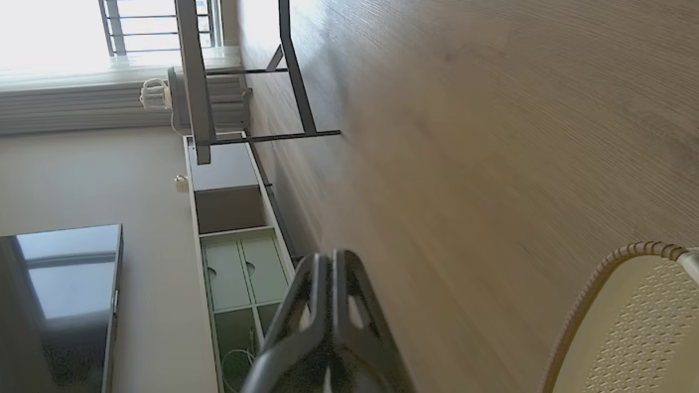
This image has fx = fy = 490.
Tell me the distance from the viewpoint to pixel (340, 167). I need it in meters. 1.592 m
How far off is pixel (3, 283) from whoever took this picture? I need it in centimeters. 194.1 cm
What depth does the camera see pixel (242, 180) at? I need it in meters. 2.271 m
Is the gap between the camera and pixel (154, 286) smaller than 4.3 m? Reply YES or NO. YES
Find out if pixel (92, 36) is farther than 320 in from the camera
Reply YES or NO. NO
